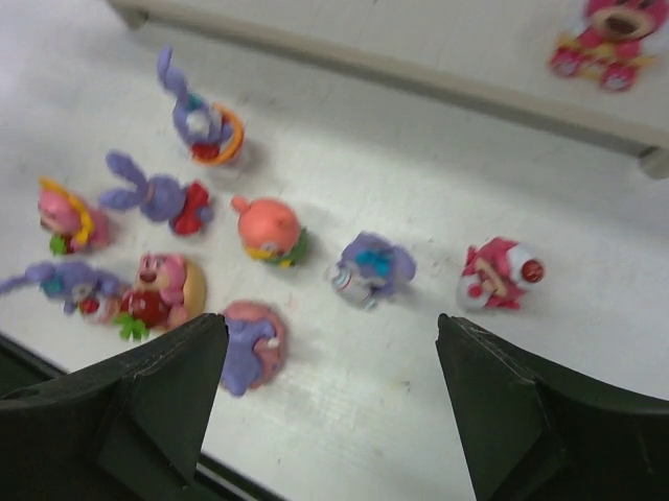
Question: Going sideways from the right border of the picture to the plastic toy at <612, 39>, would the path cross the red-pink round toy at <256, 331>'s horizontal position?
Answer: no

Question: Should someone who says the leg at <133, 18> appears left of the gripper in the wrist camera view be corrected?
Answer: no

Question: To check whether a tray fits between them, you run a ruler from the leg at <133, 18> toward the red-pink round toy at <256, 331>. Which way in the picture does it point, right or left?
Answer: right

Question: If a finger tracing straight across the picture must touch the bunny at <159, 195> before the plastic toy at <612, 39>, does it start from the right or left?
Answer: left

